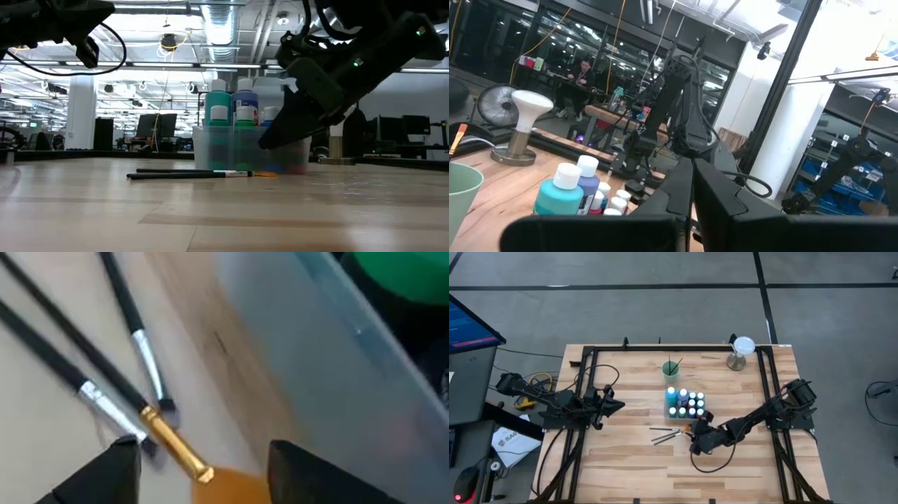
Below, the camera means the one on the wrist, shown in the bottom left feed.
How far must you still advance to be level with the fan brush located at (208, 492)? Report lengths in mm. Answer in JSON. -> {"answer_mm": 27}
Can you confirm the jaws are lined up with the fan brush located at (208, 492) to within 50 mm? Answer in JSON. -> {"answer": true}
